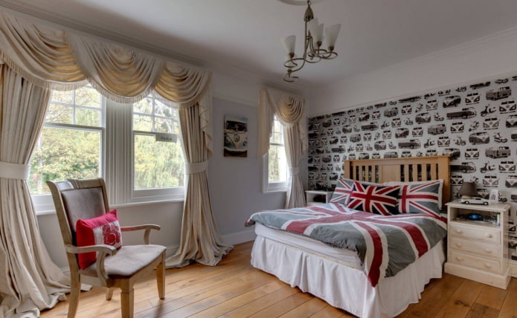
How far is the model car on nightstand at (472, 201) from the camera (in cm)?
255.7
